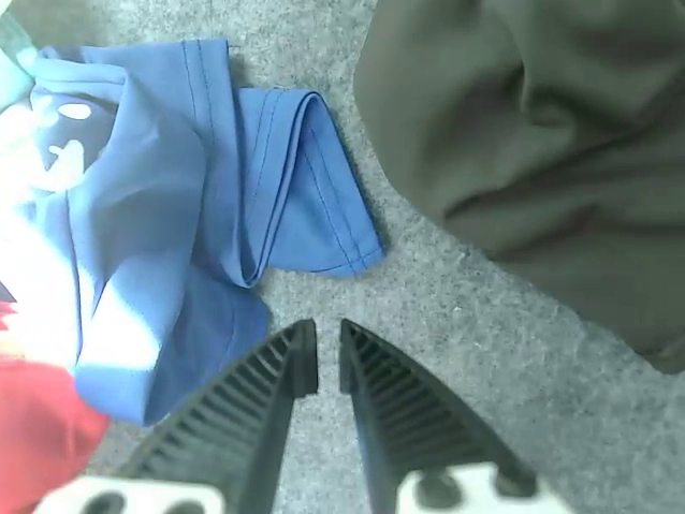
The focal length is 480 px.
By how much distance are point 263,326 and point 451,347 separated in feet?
0.316

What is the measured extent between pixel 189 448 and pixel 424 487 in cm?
4.1

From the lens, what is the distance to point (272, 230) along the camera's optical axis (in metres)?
0.226

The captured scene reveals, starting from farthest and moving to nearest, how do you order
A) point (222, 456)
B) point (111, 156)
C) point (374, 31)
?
point (374, 31) → point (111, 156) → point (222, 456)

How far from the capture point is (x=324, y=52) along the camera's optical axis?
0.220 meters

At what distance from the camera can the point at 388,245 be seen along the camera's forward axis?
0.783ft

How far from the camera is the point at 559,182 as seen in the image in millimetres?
216

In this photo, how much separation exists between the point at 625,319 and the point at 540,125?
104 millimetres

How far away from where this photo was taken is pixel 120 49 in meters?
0.205

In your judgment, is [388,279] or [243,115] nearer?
[243,115]

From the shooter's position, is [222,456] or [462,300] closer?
[222,456]

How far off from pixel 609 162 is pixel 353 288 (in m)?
0.128

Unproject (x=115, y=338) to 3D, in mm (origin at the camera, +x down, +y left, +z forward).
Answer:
(29, 80, 171)

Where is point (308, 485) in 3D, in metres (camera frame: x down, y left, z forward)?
(0.126, 0.019, 0.268)

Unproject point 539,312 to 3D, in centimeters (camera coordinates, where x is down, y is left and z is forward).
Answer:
(2.8, -9.9, 24.4)

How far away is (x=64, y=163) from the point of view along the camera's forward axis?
0.163 metres

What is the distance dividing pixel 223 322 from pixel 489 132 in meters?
0.144

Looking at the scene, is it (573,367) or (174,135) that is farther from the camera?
(573,367)

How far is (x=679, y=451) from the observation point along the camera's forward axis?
258 millimetres

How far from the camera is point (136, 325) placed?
0.174 m

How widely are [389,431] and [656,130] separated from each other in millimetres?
191

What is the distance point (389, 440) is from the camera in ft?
0.294

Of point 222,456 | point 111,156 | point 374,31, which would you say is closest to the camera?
point 222,456
